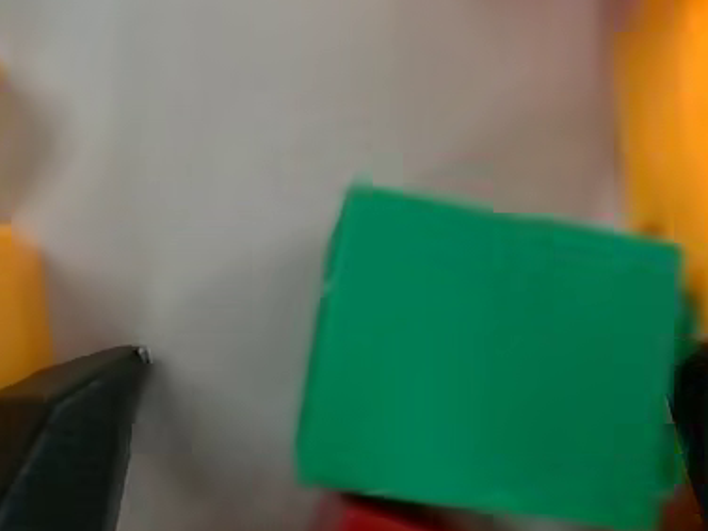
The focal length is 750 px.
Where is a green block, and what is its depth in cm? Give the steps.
Position in the image: (496, 351)
Opposite edges: (317, 332), (668, 392)
Size in pixels = sqrt((668 - 317)^2 + (392 - 332)^2) = 356 px
Real size: about 4.1 cm
Distance = focal length * real size / size in pixels = 750 * 4.1 / 356 = 8.6 cm
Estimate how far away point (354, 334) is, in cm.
8.1
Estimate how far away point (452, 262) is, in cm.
8.2
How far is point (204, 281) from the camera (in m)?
0.10
